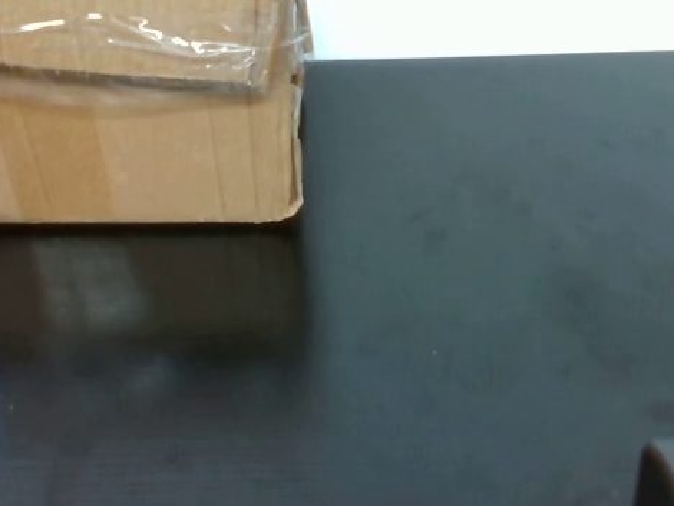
(1) In this picture, how far from the camera is the surface at 184,209 (cm)? Answer in a sentence.
Solution: Looking through the camera, the surface at 184,209 is about 46.0 centimetres away.
(2) Measure the straight-line distance from the surface at 321,238 to the surface at 7,185. (in cm) Answer in a sentence.
Solution: The segment joining the surface at 321,238 and the surface at 7,185 has a length of 16.1 centimetres.
(3) Check whether the surface at 357,108 lies at a greater depth than the surface at 7,185.
Solution: yes
(4) Estimate how far from the lens the surface at 187,339 is. (in cm) Answer in a sentence.
Solution: The distance from the camera to the surface at 187,339 is 39.6 centimetres.
(5) How much extra depth does the surface at 397,13 have over the surface at 321,238 (cm)? Answer in a sentence.
Solution: Relative to the surface at 321,238, the surface at 397,13 is further back by 16.8 centimetres.
(6) What distance is there between the surface at 184,209 and the surface at 187,339 (cm)? Answer in a sentence.
Solution: The estimated distance from the surface at 187,339 to the surface at 184,209 is 8.9 centimetres.
